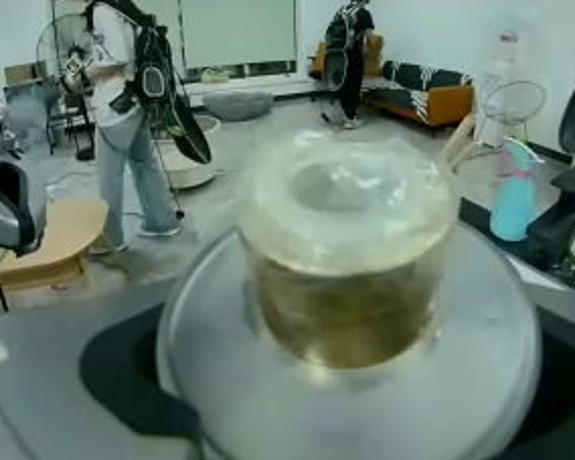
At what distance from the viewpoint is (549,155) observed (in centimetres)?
220.2

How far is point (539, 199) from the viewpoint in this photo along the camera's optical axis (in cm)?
177.0

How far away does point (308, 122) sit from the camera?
3621 millimetres

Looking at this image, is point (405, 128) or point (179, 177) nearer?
point (179, 177)

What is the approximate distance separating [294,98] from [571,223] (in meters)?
4.779

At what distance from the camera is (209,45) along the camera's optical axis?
4011mm

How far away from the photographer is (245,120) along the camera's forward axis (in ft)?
12.616

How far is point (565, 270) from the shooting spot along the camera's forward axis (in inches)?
16.82

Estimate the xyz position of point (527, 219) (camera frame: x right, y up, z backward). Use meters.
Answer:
(0.455, -0.009, -0.486)

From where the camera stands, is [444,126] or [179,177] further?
[444,126]

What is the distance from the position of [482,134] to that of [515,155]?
274.2 centimetres

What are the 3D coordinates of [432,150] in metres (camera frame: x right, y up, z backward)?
(1.398, 0.721, -2.676)

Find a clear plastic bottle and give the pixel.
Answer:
(341, 270)

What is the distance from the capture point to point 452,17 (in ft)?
8.416

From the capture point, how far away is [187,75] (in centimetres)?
418.8

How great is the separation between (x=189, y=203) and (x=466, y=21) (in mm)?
3364

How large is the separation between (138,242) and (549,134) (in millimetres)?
3512
